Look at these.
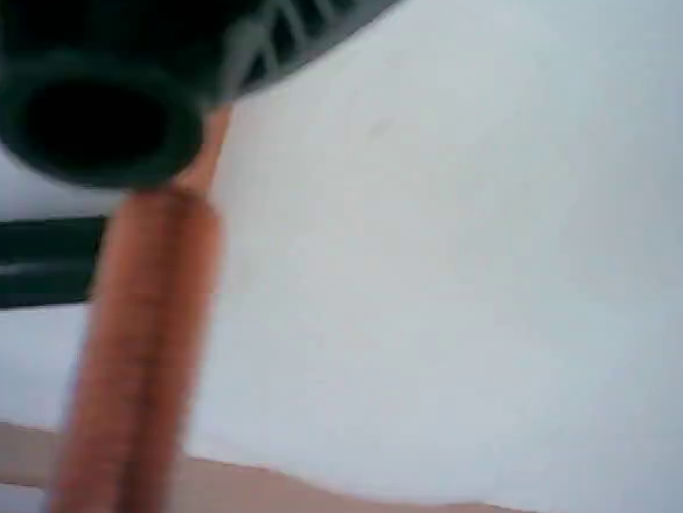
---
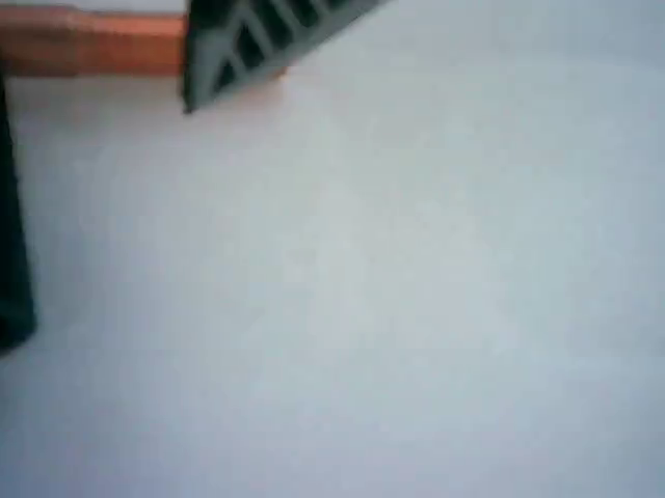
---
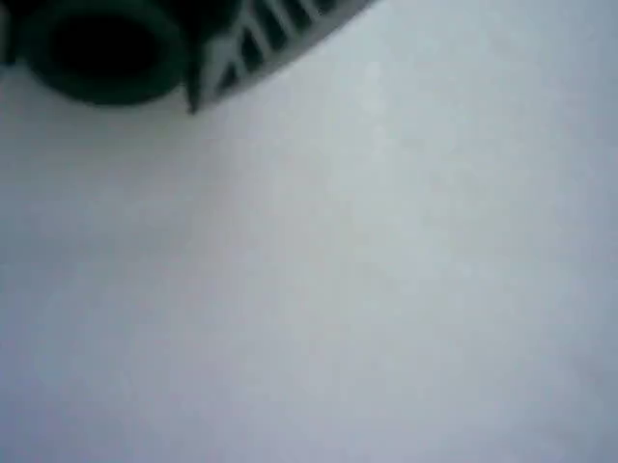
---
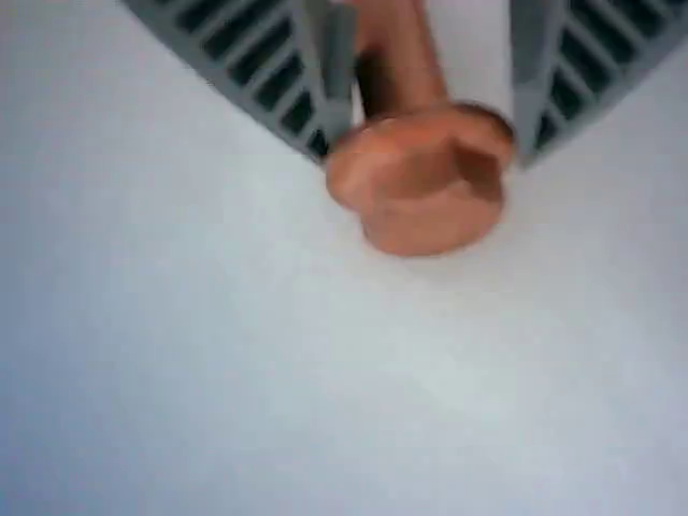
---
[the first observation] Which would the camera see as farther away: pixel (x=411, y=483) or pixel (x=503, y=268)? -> Pixel (x=411, y=483) is further.
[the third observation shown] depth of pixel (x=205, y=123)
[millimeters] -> Roughly 117 mm from the viewpoint.
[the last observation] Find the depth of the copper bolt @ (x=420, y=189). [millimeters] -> 78 mm from the camera.
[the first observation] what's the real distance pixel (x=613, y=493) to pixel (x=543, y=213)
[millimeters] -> Around 98 mm.
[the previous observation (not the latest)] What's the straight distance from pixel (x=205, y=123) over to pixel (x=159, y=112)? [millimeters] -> About 12 mm, straight-line.
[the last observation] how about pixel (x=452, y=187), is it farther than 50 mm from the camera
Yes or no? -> Yes.
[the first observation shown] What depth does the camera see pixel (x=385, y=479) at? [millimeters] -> Roughly 185 mm.
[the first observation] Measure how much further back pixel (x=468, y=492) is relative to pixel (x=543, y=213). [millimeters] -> by 31 mm
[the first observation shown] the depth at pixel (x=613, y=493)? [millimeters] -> Roughly 172 mm.
